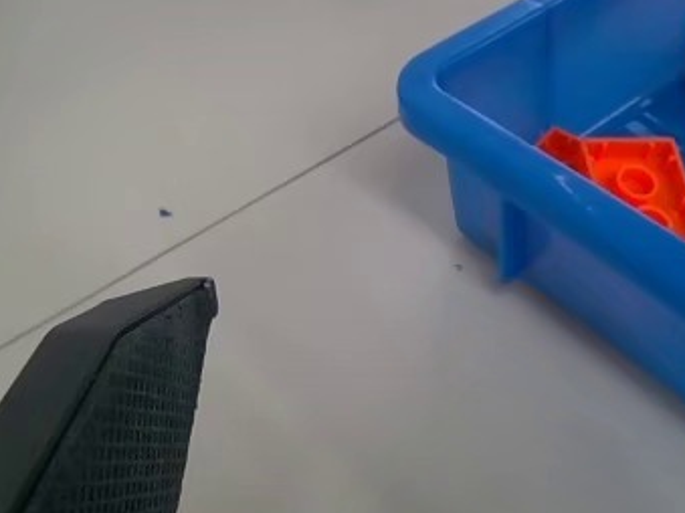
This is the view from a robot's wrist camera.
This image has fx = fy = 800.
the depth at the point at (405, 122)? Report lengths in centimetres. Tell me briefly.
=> Somewhere near 20.9 cm.
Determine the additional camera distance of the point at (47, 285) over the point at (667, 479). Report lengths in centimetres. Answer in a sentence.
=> That's about 8.1 cm.
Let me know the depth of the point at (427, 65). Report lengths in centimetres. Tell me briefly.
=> Depth: 21.2 cm.
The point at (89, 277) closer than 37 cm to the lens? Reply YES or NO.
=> YES
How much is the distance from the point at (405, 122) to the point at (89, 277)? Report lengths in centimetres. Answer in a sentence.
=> The distance is about 12.2 cm.
